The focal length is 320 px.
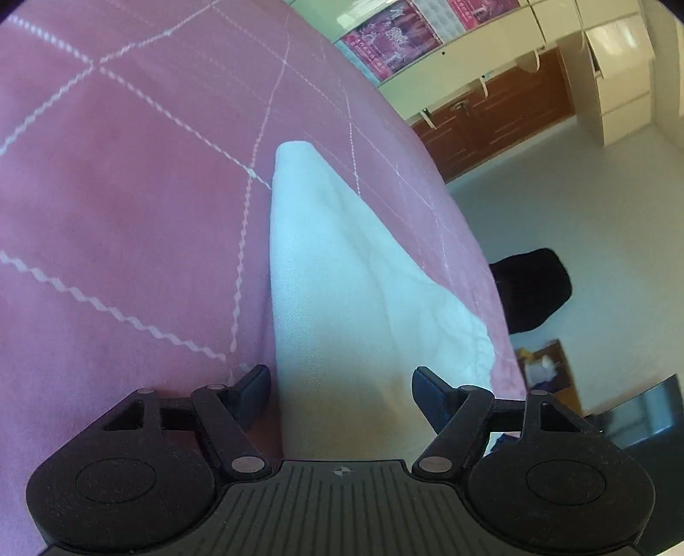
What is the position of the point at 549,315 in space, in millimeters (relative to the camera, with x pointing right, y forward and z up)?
(1610, 2145, -148)

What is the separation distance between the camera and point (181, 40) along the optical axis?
0.180 m

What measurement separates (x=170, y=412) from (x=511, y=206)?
313.4cm

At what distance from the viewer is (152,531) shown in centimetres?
3.7

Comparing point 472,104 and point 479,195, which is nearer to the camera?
point 472,104

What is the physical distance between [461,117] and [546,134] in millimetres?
1034

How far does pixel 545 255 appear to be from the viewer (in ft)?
7.140

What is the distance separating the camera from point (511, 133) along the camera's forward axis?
2571mm

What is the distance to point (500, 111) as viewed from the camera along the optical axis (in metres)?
2.343

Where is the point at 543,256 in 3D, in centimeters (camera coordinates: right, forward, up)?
(158.1, 217.5, 30.9)

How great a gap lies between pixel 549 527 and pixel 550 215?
119.65 inches

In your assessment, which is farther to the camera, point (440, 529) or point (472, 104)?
point (472, 104)

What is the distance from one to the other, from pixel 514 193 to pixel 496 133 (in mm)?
619

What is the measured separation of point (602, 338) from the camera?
188.5 cm

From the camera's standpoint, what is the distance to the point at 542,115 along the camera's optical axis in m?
2.335

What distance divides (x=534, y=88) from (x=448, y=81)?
1.177m

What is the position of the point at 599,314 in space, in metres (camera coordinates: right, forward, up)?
(2.021, 1.942, -0.142)

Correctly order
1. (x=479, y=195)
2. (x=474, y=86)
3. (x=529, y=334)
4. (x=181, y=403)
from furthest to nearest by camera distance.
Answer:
(x=479, y=195), (x=529, y=334), (x=474, y=86), (x=181, y=403)

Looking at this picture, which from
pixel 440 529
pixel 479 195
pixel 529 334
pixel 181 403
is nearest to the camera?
pixel 440 529

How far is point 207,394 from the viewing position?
93 millimetres

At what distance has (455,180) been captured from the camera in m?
3.098

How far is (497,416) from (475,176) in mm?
3389

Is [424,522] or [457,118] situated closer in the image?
[424,522]
